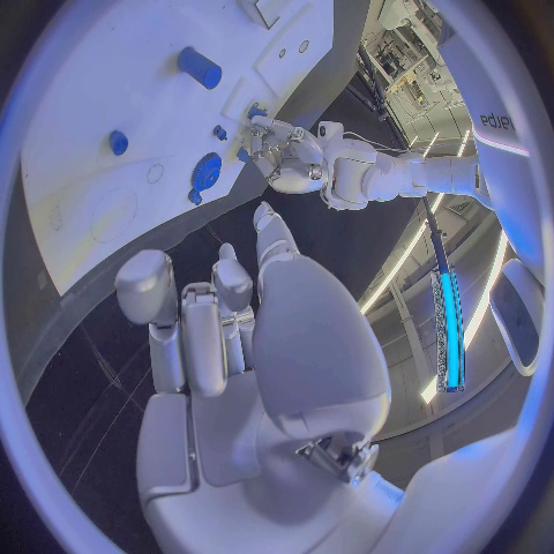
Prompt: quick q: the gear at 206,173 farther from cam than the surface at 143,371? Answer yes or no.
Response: No.

